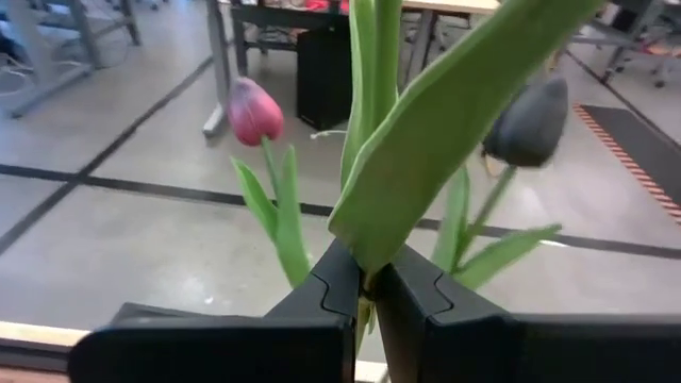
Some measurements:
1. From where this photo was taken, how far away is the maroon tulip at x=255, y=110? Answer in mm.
around 214 millimetres
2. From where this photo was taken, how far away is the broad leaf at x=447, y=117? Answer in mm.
around 76 millimetres
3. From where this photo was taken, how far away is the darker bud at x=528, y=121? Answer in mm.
around 145 millimetres
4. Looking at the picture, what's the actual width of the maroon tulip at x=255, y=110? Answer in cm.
around 3.2 centimetres
